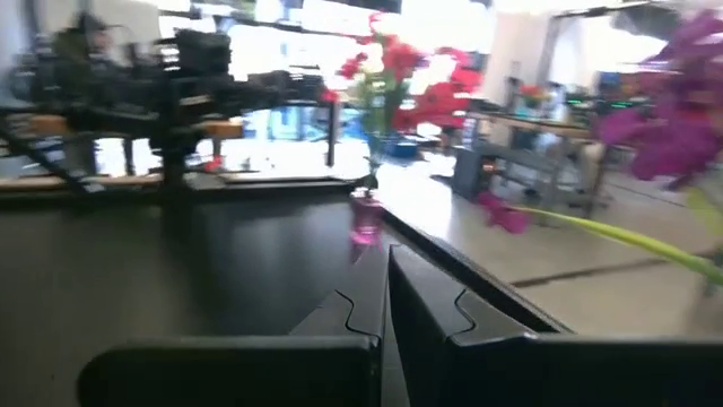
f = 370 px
**How far away does the point at 639,206 sit from the point where this was shot in cm? Format: JSON**
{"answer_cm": 365.3}

**What's the z-distance of the point at 353,296 from the camera in cm? Format: JSON**
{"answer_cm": 7.1}

**In the actual world, the point at 353,296 is how far from the point at 639,206 in cm? Format: JSON**
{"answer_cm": 456.8}

**Can you tell me whether the point at 606,158 or the point at 686,128 is closer to the camera? Format: JSON**
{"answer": "point at 686,128"}

**Which is closer to where the photo was taken from, the point at 157,79 or the point at 154,354? Format: JSON**
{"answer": "point at 154,354"}

**From where this photo was taken, how far away is the point at 223,50 in cm? Format: JSON**
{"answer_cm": 57.1}

**Any idea how far the point at 154,354 is from the point at 223,50 in cm? Format: JSON**
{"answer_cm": 62.3}

**Distance between the point at 157,79 and the point at 606,158 please
In cm, please. Format: JSON**
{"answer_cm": 355.1}

